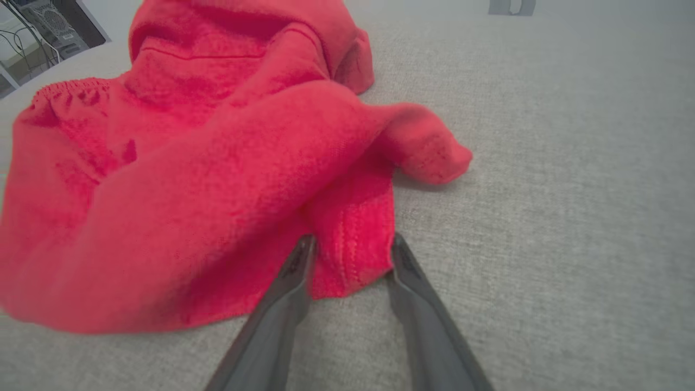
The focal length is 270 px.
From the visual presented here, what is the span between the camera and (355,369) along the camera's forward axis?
76mm

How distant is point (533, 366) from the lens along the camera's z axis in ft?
0.218

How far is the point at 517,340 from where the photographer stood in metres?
0.070

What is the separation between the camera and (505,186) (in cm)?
9.7

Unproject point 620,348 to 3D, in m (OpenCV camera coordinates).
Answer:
(0.069, 0.033, 0.064)

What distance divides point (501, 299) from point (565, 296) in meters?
0.016

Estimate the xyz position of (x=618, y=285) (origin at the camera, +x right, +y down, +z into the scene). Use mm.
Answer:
(76, 19, 72)

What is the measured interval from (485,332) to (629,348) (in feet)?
0.113

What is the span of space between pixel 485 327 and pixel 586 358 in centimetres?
2.4

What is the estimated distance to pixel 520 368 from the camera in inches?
2.63

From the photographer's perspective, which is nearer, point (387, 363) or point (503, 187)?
point (387, 363)

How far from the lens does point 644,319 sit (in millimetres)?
66

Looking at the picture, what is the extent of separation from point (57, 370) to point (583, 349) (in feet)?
0.585

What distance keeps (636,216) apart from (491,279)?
5.2cm

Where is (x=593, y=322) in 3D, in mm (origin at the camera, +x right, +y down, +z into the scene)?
(65, 28, 69)

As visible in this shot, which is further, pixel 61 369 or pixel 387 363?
pixel 61 369

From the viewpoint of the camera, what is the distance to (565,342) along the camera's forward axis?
6.9 cm

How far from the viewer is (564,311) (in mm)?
71

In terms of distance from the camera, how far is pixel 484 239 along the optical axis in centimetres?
8.9

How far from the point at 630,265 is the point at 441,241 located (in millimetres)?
53

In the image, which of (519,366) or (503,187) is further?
(503,187)
